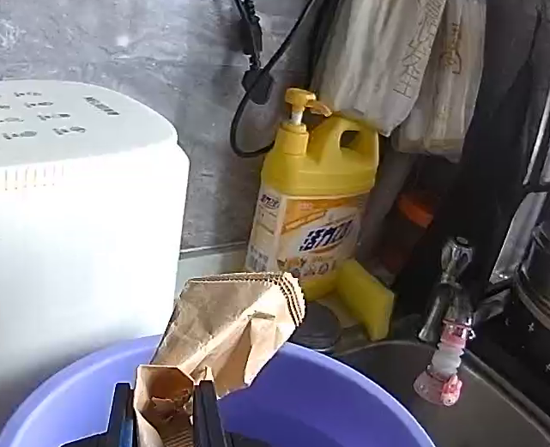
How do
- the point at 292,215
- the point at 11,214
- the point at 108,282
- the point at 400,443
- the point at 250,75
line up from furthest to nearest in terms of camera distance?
the point at 292,215
the point at 250,75
the point at 108,282
the point at 400,443
the point at 11,214

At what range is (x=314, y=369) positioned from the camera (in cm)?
26.2

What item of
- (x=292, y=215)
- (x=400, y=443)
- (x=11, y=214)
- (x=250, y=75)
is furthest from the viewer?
(x=292, y=215)

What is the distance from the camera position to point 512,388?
0.554 meters

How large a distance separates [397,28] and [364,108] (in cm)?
9.5

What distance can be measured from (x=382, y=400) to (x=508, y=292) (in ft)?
1.543

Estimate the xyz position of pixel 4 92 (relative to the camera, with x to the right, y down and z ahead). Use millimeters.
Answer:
(-178, -93, 317)

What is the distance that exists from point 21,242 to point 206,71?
0.334 m

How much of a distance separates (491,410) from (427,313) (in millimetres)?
140

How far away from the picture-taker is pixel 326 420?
0.265m

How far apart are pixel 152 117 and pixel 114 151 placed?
0.075 meters

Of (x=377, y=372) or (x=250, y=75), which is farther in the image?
(x=377, y=372)

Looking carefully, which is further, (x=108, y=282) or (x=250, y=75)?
(x=250, y=75)

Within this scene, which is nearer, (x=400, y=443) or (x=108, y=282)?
(x=400, y=443)

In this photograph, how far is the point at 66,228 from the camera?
22.9cm

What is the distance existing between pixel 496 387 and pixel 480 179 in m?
0.256

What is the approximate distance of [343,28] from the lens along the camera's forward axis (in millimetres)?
522

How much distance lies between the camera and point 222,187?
0.580 m

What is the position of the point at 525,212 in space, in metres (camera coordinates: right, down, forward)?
(0.331, -0.020, 0.639)

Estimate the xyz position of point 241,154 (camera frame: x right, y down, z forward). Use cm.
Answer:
(-3.2, -6.8, 52.1)

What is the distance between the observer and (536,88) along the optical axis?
0.599 metres

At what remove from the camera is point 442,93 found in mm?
596

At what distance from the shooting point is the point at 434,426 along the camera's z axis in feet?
2.022
